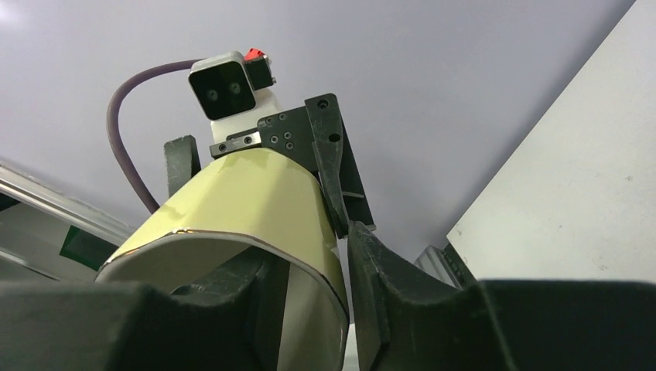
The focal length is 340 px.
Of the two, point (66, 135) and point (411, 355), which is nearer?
point (411, 355)

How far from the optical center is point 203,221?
0.344 feet

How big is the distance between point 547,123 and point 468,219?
221 mm

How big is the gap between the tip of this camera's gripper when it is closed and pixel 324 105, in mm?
115

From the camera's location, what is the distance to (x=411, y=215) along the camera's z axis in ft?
2.306

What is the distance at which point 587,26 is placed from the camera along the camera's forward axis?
0.576 m

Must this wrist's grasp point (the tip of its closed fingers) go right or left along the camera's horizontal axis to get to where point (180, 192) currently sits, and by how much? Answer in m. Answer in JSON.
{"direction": "left", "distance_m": 0.055}

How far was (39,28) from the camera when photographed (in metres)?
0.555

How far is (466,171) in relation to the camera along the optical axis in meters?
0.668

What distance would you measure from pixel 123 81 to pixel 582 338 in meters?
0.707

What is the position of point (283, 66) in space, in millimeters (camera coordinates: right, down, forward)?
(-75, -212, 598)

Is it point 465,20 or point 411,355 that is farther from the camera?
point 465,20

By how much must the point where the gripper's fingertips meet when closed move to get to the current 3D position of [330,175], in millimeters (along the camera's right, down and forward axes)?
(6, -23, 35)

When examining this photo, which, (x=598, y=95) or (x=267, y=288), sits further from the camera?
(x=598, y=95)

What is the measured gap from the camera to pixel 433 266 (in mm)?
678

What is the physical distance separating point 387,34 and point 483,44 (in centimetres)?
17.0

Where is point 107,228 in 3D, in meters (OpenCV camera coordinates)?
(-0.433, 0.086, 0.660)

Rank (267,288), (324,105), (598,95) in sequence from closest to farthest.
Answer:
(267,288), (324,105), (598,95)

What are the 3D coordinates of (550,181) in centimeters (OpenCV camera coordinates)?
(35.3, -0.6, 52.1)

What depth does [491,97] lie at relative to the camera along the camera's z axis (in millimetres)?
617

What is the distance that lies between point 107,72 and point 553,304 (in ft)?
2.353

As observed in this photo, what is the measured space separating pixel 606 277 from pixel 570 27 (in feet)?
1.444

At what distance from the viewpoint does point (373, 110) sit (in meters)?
0.626

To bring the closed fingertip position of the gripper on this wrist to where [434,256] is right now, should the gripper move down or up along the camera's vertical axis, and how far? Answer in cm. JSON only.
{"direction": "down", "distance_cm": 13.1}

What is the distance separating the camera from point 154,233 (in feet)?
0.338

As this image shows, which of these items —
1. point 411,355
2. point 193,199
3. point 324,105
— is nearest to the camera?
point 411,355

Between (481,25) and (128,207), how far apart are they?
74.7 cm
